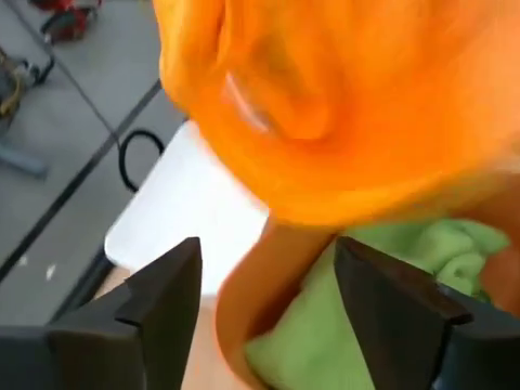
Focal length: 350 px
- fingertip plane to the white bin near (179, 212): 9.3 inches.
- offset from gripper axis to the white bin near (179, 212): Left: 2.8 inches / down: 3.2 inches.
